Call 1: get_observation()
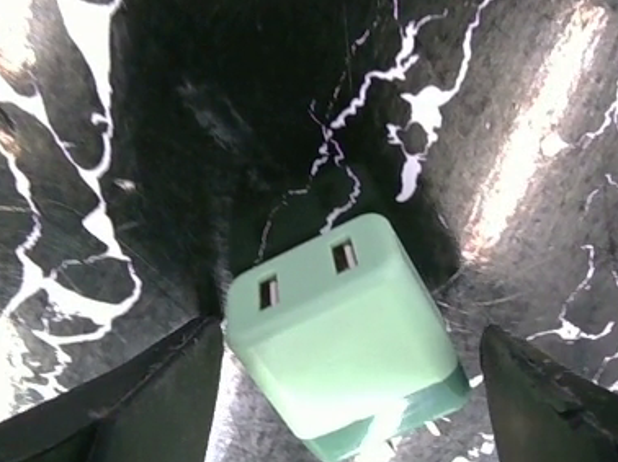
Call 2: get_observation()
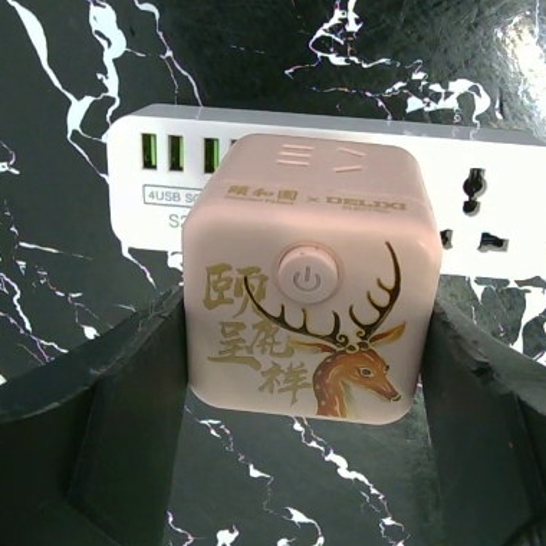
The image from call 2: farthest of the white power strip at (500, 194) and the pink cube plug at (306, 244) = white power strip
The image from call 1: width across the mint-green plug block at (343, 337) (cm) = 4.0
